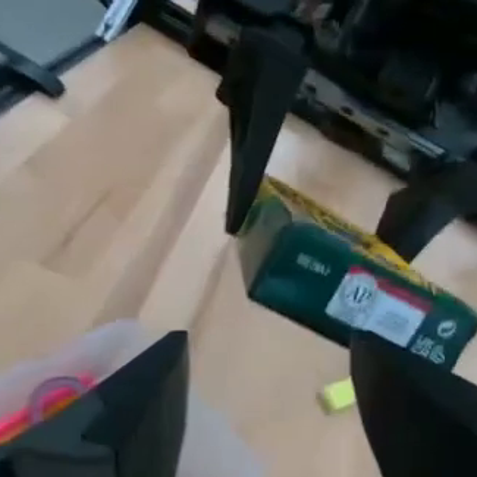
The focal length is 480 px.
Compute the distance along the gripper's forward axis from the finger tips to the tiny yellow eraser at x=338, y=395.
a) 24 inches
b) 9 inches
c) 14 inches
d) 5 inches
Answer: b
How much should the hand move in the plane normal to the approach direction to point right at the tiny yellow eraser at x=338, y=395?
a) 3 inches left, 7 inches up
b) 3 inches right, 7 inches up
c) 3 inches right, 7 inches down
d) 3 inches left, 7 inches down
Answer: c
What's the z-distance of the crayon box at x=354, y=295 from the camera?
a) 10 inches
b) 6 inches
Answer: b
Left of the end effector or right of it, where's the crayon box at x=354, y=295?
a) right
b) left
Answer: a
